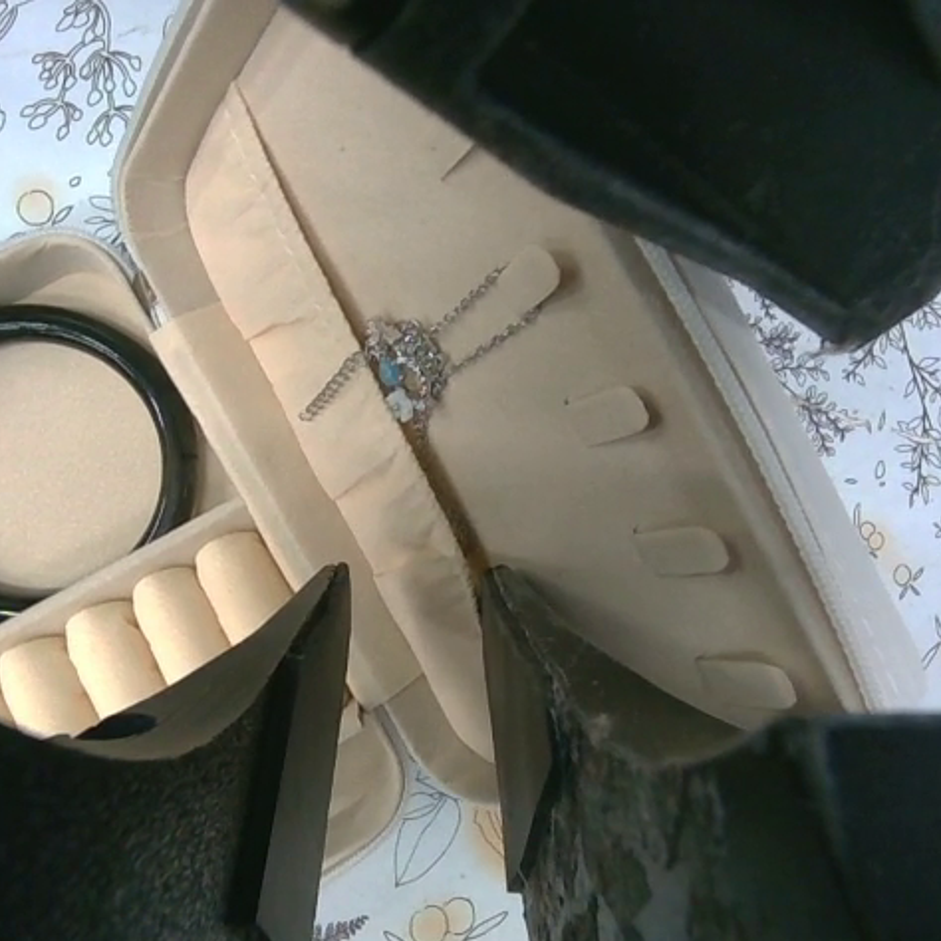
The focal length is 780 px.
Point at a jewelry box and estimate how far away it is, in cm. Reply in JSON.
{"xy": [618, 455], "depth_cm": 11.0}
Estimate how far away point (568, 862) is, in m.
0.065
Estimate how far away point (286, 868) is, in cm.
8.2
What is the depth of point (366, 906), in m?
0.198
